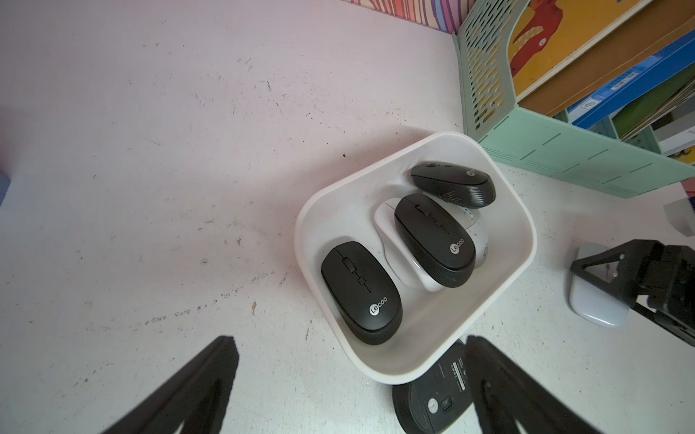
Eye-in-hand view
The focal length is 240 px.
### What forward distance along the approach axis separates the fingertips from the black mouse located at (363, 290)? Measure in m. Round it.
That'd be 0.11 m.

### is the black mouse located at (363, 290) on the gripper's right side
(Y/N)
Y

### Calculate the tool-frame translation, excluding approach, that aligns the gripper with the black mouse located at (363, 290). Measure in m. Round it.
Move the gripper 0.01 m right and 0.08 m down.

